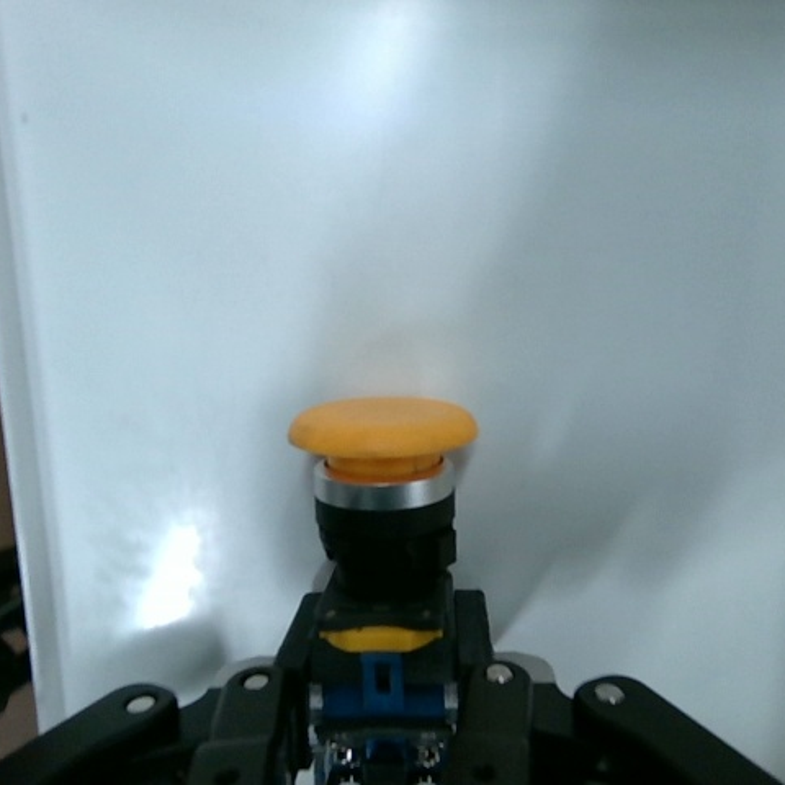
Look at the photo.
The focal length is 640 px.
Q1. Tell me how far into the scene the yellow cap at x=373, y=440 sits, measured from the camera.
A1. 13 cm

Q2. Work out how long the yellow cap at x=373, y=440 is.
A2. 4 cm

